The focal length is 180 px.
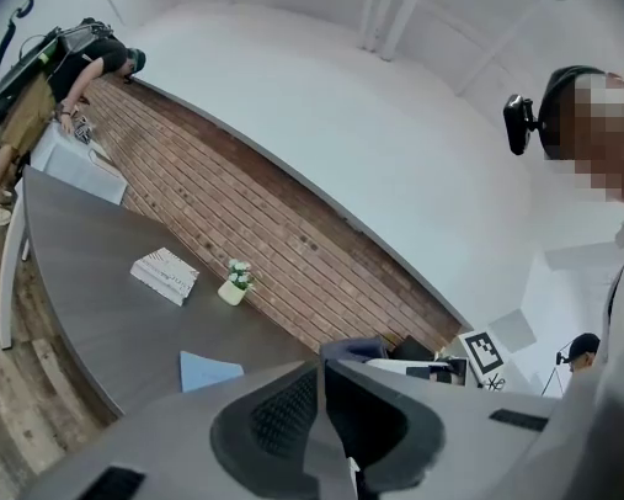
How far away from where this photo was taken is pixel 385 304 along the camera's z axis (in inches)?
37.90

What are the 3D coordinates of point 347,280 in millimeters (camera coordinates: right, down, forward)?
(192, 161, 975)

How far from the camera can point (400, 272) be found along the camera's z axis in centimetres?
99.6

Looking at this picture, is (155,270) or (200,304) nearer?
(155,270)

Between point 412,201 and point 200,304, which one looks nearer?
point 200,304

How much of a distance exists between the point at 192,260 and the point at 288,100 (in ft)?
3.50

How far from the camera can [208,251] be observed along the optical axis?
961mm

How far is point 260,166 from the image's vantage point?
3.456ft

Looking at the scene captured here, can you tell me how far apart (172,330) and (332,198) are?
82.1cm

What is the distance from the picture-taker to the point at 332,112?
97.8cm

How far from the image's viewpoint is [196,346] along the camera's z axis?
36.0 cm

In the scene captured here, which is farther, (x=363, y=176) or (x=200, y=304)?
(x=363, y=176)

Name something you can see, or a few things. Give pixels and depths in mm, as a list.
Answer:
- book (165,276): 460 mm
- notebook (209,370): 313 mm

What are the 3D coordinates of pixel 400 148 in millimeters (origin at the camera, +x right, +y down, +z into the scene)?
(505, -603, 961)

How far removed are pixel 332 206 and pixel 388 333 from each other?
77.3cm

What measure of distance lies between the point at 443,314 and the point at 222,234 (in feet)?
4.65

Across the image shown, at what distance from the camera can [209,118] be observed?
1.01 metres

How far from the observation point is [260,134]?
935 mm
